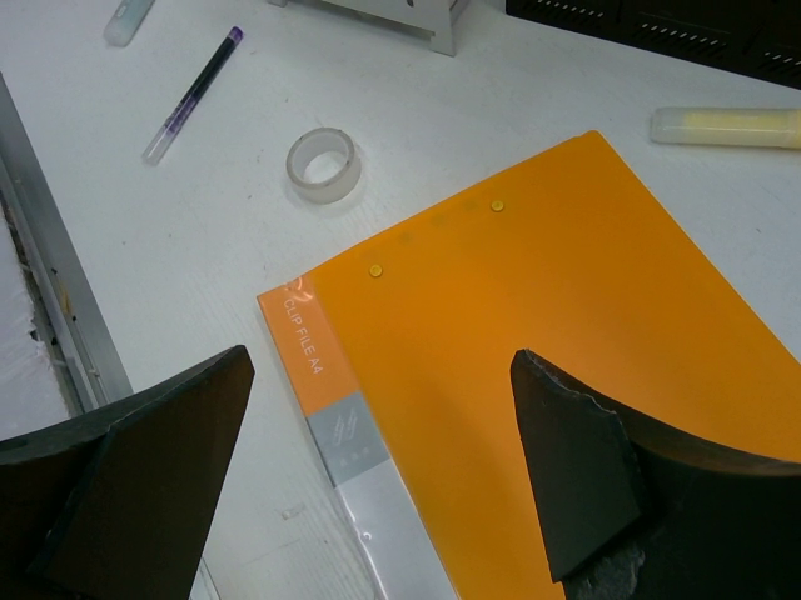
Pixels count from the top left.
In the camera view, does sliding the tape roll away from the orange folder mean moving it left or right?
Left

To carry the orange folder over to the tape roll, should the arm head toward the right side of the frame?
No

Reading the photo row by row from the top, which of the tape roll or the orange folder would you reach first?
The tape roll

